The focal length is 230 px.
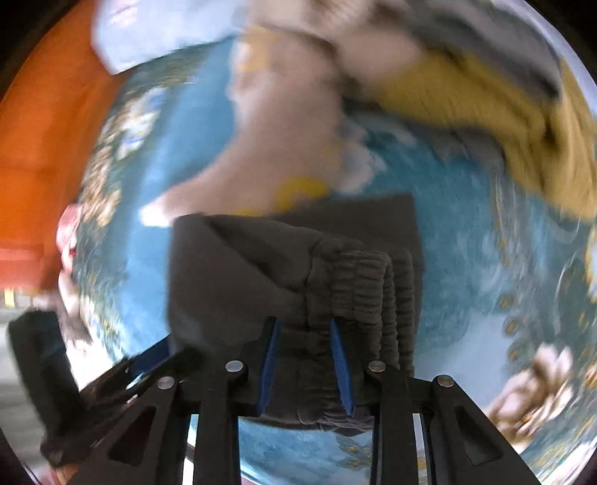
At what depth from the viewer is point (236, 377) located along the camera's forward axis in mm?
66

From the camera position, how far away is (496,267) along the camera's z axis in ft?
0.49

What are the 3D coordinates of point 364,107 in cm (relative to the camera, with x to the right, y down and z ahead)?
(6.4, -15.5, 19.1)

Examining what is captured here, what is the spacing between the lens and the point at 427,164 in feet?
0.57

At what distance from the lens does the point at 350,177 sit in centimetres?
19.8

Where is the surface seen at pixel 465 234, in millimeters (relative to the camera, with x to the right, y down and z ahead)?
(143, -22, 162)

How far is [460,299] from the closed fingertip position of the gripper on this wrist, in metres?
0.14

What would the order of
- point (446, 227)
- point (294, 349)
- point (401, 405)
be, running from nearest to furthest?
1. point (401, 405)
2. point (294, 349)
3. point (446, 227)

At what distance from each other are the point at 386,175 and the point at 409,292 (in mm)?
112

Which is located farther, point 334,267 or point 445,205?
point 445,205

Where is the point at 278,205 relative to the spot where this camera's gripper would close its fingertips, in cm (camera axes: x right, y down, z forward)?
(-2.2, -8.3, 6.6)

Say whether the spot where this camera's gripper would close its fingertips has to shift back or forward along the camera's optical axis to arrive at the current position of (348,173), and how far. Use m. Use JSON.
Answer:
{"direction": "forward", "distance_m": 0.069}

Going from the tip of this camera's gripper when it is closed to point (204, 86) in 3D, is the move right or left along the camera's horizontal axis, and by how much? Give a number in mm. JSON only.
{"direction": "left", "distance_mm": 183}

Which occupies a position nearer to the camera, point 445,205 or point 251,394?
point 251,394

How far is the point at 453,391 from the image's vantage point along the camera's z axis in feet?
0.18

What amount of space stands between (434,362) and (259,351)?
0.17 m

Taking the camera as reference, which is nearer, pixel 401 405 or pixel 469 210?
pixel 401 405

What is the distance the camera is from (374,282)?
0.12 meters

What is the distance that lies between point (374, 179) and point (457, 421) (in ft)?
0.63

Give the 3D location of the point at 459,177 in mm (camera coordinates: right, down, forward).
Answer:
(144, -75, 163)

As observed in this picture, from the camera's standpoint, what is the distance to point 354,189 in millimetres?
197

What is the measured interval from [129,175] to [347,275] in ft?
1.81

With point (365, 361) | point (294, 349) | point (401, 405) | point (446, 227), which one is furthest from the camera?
point (446, 227)

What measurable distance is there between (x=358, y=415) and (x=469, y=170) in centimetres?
21.5

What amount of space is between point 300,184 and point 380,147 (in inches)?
3.32

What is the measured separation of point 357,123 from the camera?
0.20 metres

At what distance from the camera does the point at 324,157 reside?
0.636 ft
